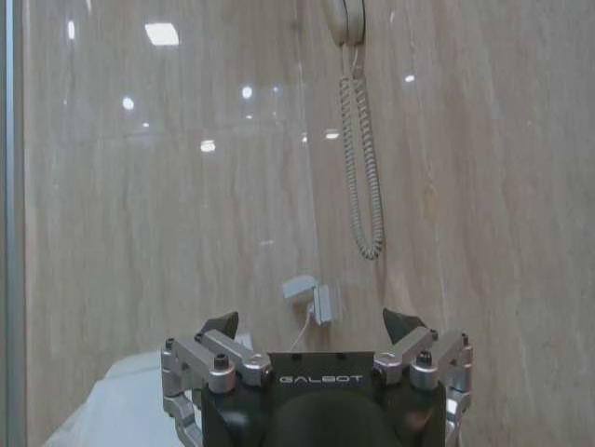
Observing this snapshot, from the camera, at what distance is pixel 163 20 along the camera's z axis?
3.833ft

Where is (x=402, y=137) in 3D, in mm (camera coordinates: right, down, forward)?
(143, -88, 414)

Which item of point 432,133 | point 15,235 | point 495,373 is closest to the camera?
point 495,373

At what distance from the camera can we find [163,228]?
42.22 inches

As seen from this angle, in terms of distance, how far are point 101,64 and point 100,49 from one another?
0.045 m

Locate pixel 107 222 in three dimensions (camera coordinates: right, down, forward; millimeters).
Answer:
(-655, -3, 1039)

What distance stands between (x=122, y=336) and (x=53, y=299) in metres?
0.232

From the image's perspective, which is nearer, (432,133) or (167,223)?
(432,133)

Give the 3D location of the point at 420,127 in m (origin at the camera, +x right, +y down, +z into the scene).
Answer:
(0.148, -0.087, 0.366)

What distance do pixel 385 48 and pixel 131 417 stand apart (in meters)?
0.767

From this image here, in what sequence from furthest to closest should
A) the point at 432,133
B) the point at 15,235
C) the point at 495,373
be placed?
the point at 15,235 > the point at 432,133 > the point at 495,373

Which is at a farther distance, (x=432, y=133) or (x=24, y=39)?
(x=24, y=39)

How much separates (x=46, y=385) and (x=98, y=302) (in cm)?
23.0

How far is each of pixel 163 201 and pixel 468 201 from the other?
1.025 meters

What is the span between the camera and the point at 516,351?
0.247 metres

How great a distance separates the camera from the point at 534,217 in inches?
8.65

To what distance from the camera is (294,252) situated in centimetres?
114.5

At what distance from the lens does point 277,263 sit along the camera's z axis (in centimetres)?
113.1

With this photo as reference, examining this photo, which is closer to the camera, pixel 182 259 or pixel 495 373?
pixel 495 373

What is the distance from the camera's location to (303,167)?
1185 mm

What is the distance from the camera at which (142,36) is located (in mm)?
1150

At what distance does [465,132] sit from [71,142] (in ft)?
4.026

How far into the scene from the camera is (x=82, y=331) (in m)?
0.978
